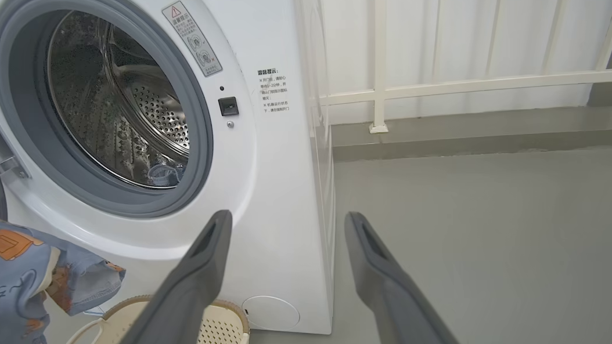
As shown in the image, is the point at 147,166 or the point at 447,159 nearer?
the point at 147,166

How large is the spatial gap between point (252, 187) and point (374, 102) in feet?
2.69

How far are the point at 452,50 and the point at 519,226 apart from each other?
62.2 centimetres

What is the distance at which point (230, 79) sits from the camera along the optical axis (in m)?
0.32

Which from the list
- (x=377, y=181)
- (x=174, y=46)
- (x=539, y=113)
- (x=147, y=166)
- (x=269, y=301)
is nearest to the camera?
(x=174, y=46)

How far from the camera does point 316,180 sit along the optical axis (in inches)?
14.39

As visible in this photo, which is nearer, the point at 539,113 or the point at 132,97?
the point at 132,97

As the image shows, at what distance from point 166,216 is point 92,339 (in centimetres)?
26.1

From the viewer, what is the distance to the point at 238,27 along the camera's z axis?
0.28 m

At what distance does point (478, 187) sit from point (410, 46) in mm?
521

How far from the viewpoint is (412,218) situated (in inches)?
31.54

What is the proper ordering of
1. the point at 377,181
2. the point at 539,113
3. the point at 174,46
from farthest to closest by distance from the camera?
the point at 539,113, the point at 377,181, the point at 174,46

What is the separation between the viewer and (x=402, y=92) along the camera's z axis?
3.442ft

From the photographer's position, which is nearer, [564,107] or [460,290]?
[460,290]

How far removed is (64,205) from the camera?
0.45 meters

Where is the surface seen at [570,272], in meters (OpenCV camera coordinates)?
(0.534, 0.203, 0.594)

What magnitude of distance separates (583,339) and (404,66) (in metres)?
0.88

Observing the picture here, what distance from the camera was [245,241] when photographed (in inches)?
16.39

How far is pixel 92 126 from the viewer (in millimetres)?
503

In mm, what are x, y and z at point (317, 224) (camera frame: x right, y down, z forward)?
(17, 71, 391)

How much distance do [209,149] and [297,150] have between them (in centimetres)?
12.4

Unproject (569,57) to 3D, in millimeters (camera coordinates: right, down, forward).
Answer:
(894, -390, 993)

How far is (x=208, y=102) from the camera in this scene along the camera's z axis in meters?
0.34
